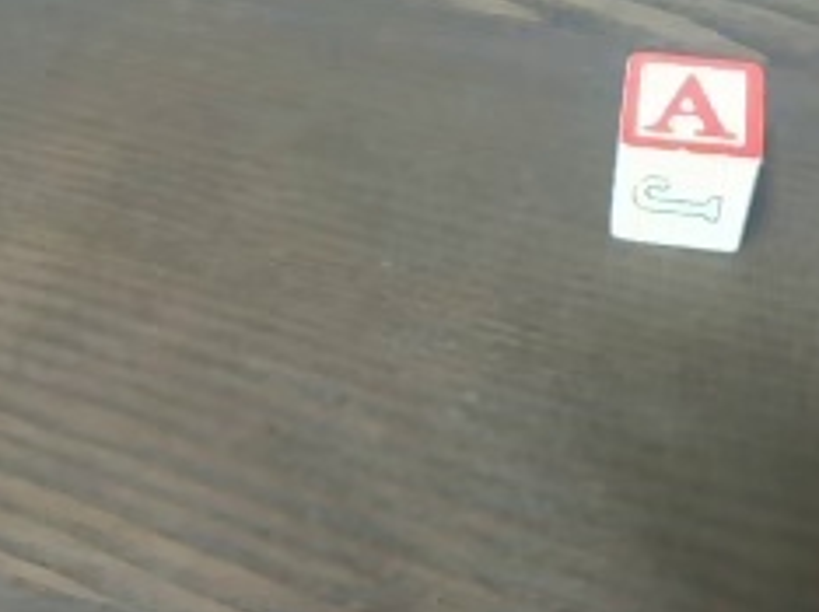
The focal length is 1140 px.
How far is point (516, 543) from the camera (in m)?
0.22
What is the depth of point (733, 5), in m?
0.31
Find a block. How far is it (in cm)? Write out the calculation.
Position in the image: (691, 120)
Edges: (678, 246), (701, 59)
Apparent size = sqrt((701 - 678)**2 + (246 - 59)**2) = 188 px
Actual size ~ 4.1 cm
Distance from the camera = focal length * actual size / apparent size = 1140 * 4.1 / 188 = 24.9 cm
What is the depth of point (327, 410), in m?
0.24
